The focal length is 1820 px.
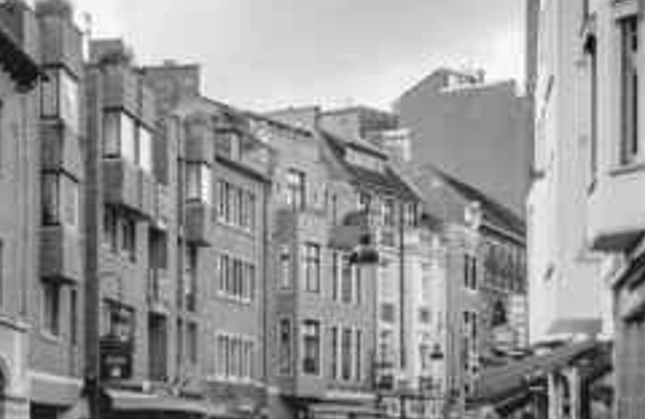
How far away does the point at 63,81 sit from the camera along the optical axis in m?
46.5

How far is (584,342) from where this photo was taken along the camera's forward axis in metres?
33.1

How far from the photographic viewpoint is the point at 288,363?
7447 cm

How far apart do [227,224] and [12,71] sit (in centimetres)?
2688

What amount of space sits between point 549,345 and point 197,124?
20.9 metres

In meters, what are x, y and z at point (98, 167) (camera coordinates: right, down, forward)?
(-6.45, -1.20, 52.03)

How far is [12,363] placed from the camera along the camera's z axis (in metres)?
39.9

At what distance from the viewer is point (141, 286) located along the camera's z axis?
56.3 m

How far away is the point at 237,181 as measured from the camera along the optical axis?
68.9 m

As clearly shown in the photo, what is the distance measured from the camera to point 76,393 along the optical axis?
49962mm

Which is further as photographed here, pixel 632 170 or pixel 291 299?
pixel 291 299

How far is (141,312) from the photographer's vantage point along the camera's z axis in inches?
2224

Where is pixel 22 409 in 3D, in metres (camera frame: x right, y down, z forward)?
(-6.75, 4.51, 40.70)

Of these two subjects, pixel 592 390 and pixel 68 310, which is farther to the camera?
pixel 68 310

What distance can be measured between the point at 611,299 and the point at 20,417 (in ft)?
54.9

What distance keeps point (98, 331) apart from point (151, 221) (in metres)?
5.09

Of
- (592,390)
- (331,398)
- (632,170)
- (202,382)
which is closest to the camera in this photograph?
(632,170)

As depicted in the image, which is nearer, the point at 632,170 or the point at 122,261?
the point at 632,170

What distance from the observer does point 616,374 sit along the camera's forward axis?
26833mm

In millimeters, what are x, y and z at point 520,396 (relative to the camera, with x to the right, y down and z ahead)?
(5588, 5299, 52022)

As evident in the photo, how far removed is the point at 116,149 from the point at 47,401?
29.5ft

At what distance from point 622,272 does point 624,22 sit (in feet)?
14.8

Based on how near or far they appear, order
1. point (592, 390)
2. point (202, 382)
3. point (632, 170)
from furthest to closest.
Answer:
point (202, 382) > point (592, 390) > point (632, 170)
